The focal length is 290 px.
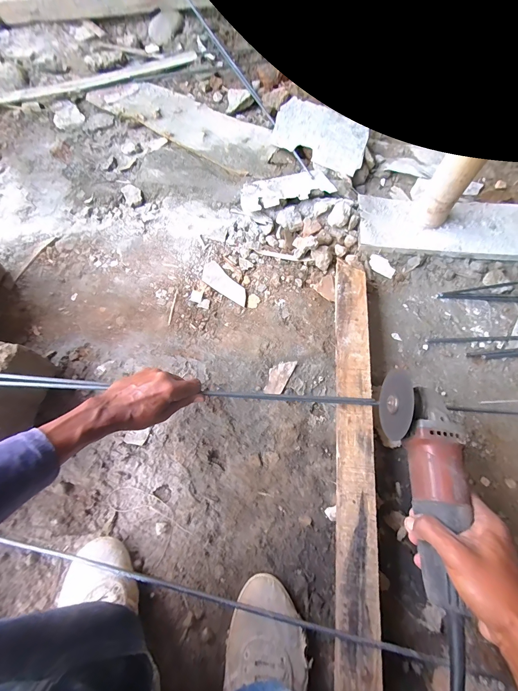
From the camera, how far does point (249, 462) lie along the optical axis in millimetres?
518

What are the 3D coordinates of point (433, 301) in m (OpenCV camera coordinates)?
(0.380, -0.097, 0.634)

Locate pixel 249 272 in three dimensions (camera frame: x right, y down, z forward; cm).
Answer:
(-2.0, -15.8, 63.6)

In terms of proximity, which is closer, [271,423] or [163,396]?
[163,396]

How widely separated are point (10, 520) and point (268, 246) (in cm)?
71.5

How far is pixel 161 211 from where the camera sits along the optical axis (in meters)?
0.684

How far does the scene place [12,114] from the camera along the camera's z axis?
805 millimetres

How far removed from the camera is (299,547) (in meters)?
0.477

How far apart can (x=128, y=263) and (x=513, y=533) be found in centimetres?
87.9

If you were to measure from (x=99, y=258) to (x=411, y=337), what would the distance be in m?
0.693

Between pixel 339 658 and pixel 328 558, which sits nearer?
pixel 339 658

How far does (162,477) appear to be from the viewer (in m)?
0.527

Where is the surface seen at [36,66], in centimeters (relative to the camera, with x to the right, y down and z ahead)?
(-66.8, -83.5, 87.3)

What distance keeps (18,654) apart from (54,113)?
1134 millimetres

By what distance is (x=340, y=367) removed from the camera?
521mm

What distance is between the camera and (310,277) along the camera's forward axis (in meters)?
0.644

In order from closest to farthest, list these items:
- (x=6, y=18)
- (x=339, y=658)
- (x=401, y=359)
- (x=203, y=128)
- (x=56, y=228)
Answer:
1. (x=339, y=658)
2. (x=401, y=359)
3. (x=56, y=228)
4. (x=203, y=128)
5. (x=6, y=18)

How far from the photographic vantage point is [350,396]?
49.7 cm

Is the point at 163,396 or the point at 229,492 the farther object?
the point at 229,492

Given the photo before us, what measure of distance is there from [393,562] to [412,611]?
0.211 ft

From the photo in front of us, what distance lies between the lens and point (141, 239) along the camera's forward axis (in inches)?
25.81

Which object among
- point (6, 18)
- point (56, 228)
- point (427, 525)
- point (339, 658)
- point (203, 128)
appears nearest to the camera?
point (427, 525)

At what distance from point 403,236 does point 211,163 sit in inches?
19.76
